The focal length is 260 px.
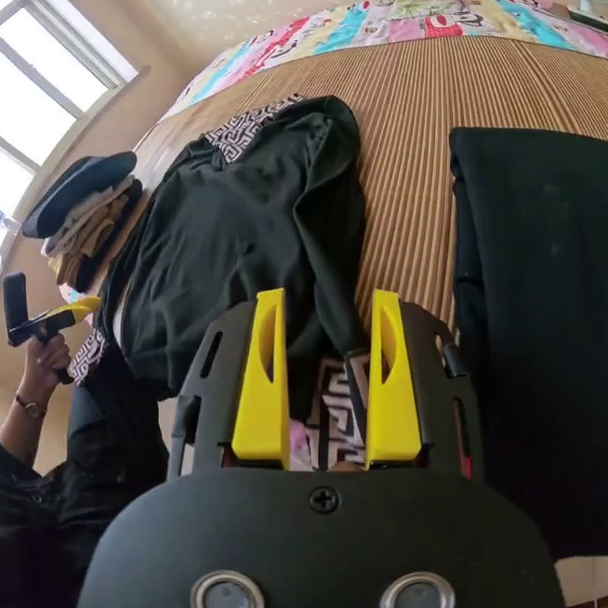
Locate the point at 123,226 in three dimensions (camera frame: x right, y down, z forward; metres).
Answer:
(-0.699, -0.292, 0.851)

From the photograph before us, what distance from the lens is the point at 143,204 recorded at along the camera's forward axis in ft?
2.728

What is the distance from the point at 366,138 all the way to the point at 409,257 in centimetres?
29.3

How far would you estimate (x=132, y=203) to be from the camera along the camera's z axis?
0.861 meters

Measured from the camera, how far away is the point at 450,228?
1.025 feet

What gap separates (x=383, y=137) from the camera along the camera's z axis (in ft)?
1.415

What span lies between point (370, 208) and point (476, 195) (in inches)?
7.14

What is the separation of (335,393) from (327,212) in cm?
26.1

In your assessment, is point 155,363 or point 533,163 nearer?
point 533,163

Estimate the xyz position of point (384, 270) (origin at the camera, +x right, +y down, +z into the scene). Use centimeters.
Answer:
(10.7, -4.6, 33.8)

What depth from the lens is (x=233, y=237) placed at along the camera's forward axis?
0.472m

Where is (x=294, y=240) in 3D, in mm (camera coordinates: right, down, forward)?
(-16, -98, 397)

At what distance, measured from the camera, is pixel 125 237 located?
0.797 meters

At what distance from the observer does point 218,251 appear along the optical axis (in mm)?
482

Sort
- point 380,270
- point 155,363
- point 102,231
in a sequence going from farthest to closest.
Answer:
1. point 102,231
2. point 155,363
3. point 380,270

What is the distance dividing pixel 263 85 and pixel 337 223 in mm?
859

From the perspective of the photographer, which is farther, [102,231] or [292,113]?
[102,231]

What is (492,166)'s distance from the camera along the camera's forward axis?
8.37 inches

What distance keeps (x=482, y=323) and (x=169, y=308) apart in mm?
516

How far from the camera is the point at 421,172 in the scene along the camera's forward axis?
0.363m

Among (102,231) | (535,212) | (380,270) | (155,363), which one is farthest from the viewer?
(102,231)

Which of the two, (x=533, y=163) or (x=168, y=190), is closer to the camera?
(x=533, y=163)

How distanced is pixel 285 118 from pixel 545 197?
23.27 inches
